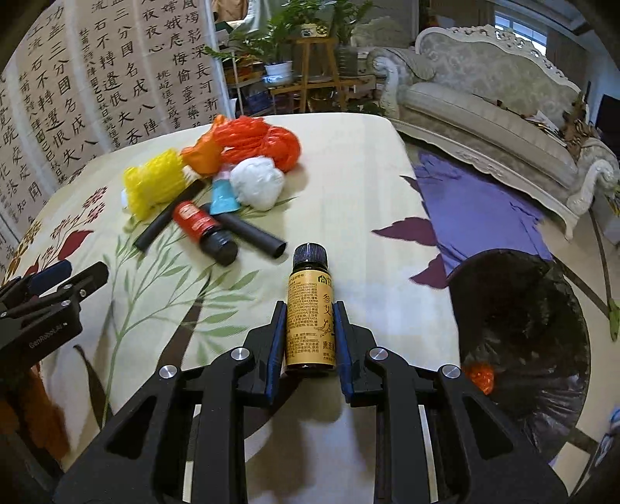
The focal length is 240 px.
Which direction, right or left, gets the purple cloth at (477, 198) over to the small yellow-labelled brown bottle?
=> left
From the camera's point of view, does the purple cloth at (477, 198) need to move closer or farther to get to the small yellow-labelled brown bottle?
=> closer
Does the small yellow-labelled brown bottle measure narrower than 10 mm? Write 1 for yes and 0 for no.
=> 0
Which is it in the photo: is the purple cloth at (477, 198) up or down from the small yellow-labelled brown bottle?
=> up
